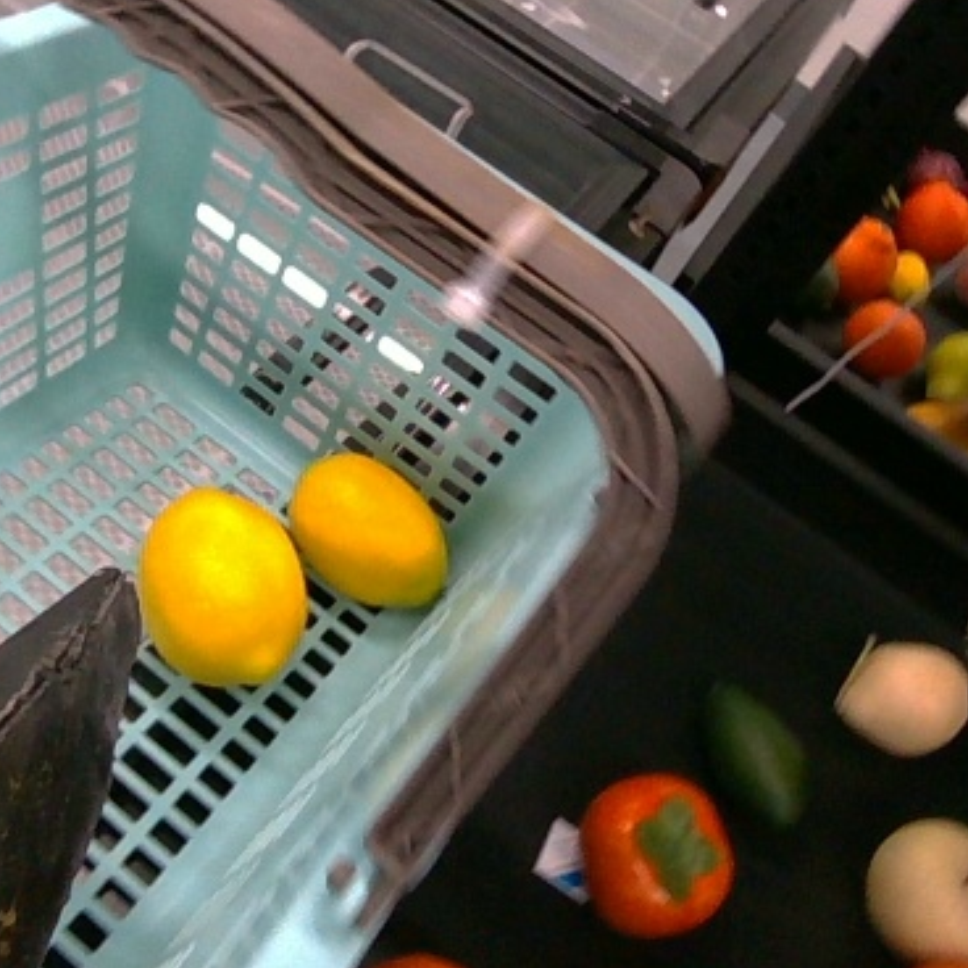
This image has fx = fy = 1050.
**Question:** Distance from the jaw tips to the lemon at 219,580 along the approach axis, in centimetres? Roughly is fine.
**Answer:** 25 cm.

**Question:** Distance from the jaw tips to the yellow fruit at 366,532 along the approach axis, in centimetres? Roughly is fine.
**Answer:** 30 cm.

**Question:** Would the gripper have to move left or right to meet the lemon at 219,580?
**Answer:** Left.

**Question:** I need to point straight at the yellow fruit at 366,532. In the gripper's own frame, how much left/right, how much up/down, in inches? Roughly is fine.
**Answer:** Left 2 in, down 9 in.

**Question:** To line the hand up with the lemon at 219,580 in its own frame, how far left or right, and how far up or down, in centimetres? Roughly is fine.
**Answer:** Left 11 cm, down 21 cm.

